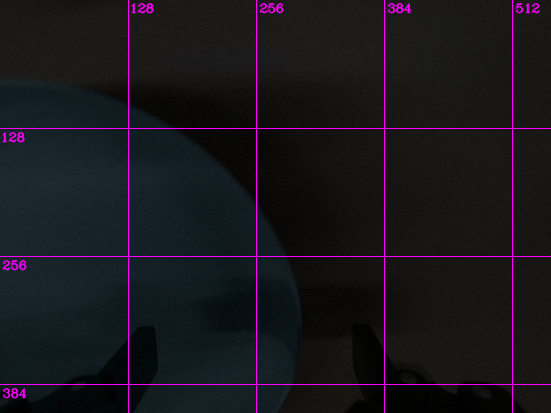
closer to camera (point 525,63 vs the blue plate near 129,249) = point 525,63
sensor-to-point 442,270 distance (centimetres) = 15
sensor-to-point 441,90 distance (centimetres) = 13
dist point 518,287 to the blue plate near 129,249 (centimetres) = 18
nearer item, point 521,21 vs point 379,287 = point 521,21
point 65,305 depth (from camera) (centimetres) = 17
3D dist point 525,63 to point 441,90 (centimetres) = 3
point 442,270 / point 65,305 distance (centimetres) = 19
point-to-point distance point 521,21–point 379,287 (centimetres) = 12
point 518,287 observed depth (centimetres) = 15
